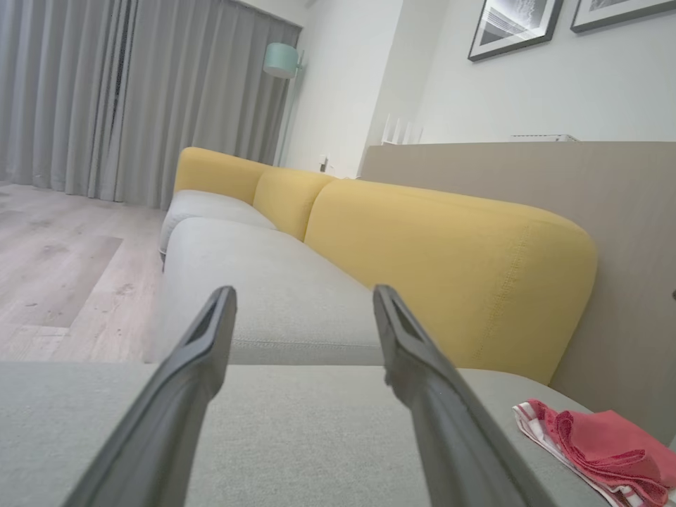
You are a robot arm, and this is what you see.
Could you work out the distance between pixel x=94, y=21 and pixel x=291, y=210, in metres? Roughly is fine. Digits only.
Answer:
2.6
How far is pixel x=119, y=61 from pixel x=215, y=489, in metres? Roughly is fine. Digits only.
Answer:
3.7
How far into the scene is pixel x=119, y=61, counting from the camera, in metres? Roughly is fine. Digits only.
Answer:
2.8
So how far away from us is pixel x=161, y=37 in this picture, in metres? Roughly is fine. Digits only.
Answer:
3.0
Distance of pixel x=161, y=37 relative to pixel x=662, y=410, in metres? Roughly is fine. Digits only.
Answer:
3.9
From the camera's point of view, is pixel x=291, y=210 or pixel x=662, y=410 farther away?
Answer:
pixel x=291, y=210
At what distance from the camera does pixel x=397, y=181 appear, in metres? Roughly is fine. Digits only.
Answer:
1.7
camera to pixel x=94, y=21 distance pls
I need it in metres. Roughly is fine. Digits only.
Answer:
2.7
